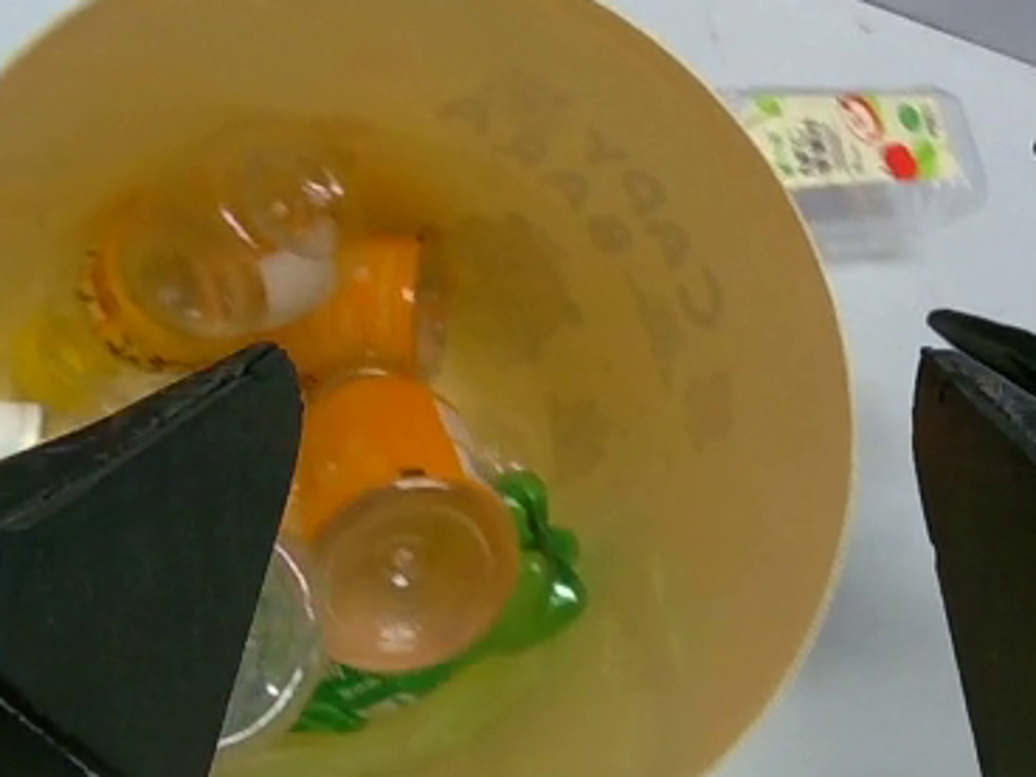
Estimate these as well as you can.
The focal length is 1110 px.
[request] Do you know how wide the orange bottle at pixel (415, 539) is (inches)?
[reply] 2.0 inches.
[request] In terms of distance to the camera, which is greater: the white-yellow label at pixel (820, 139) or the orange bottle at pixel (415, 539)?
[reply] The white-yellow label.
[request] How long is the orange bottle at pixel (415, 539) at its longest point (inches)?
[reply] 3.5 inches.
